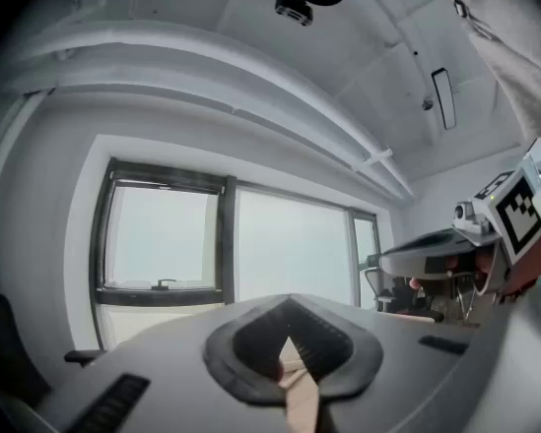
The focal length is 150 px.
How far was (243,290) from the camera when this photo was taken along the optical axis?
110.1 cm

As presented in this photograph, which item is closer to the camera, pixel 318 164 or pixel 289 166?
pixel 289 166

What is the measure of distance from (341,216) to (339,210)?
100 mm

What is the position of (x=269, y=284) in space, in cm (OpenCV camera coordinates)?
(-1.6, 59.8, 122.2)

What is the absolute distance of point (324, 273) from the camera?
5.258 feet

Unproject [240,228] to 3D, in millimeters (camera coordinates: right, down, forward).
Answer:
(-252, 104, 1252)

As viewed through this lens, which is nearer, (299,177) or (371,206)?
(299,177)

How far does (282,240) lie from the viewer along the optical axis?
4.695 feet

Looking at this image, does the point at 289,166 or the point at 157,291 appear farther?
the point at 289,166

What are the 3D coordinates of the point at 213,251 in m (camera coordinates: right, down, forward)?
(-0.431, 0.259, 1.071)

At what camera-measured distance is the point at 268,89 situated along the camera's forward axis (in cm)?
85.2

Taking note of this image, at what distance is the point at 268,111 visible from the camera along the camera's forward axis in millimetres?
893

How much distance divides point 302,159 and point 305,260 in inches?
40.63

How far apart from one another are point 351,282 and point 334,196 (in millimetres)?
1254

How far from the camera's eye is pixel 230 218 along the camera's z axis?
112.7cm

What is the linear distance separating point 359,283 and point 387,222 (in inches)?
54.38

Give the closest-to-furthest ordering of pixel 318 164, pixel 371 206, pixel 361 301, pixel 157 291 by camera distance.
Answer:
pixel 157 291 < pixel 318 164 < pixel 361 301 < pixel 371 206

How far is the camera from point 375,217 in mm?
2519

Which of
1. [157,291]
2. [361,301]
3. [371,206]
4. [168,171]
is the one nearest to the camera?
[157,291]

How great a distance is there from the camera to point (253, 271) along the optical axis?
1195mm

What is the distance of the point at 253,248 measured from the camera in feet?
4.130

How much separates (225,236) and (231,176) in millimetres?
499

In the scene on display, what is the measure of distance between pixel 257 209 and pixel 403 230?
313.8 cm
